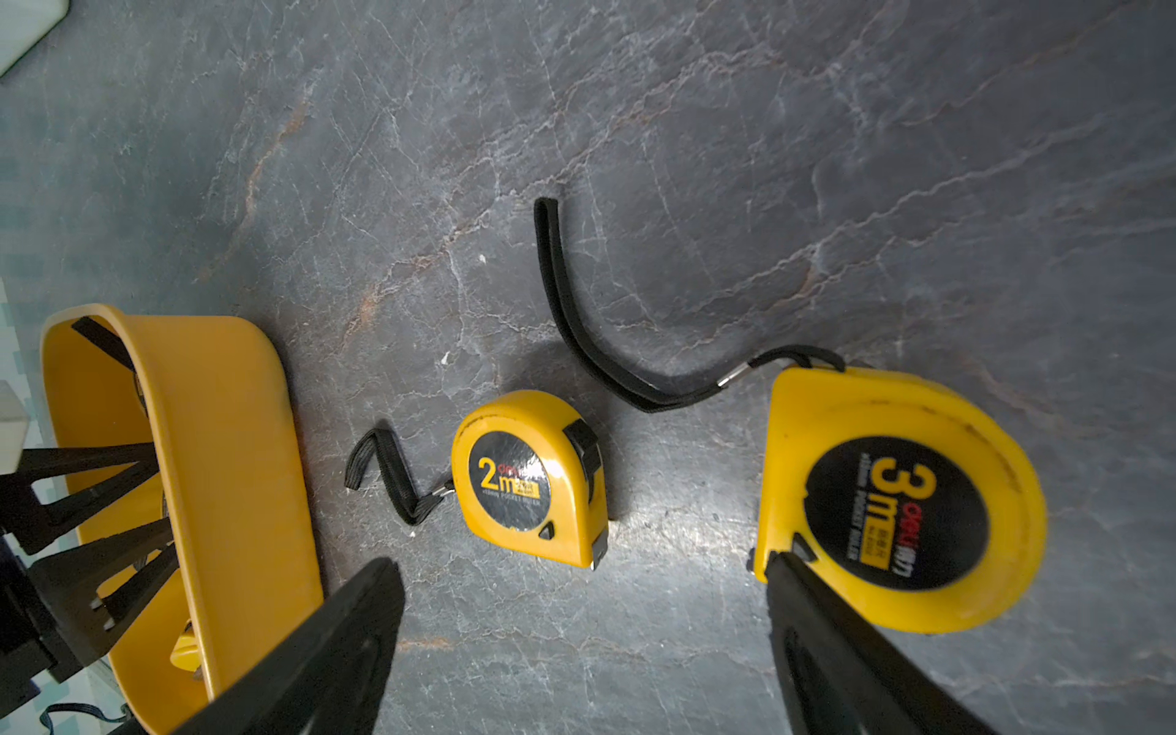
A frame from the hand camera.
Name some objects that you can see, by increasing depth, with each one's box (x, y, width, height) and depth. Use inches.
1. yellow tape measure: [753, 368, 294, 265], 3.8 in
2. yellow tape measure: [345, 390, 263, 180], 5.7 in

